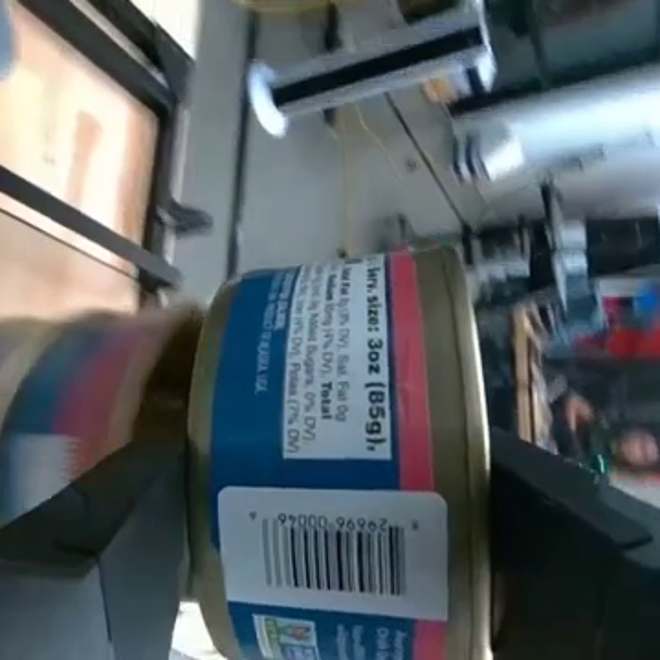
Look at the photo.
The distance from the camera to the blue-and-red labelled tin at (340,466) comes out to 0.082 metres.
